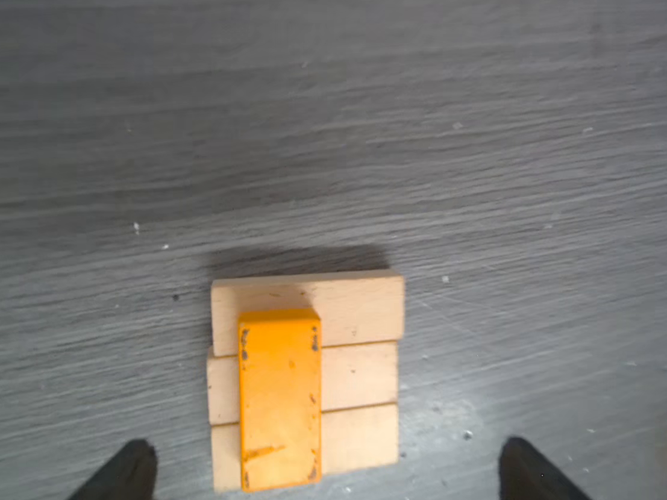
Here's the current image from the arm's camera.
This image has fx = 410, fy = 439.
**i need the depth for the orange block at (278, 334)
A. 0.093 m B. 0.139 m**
B

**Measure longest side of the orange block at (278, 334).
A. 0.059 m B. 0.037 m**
A

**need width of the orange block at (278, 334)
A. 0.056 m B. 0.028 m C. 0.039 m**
B

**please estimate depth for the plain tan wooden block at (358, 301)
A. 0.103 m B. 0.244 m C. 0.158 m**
C

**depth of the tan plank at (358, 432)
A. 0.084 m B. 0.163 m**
B

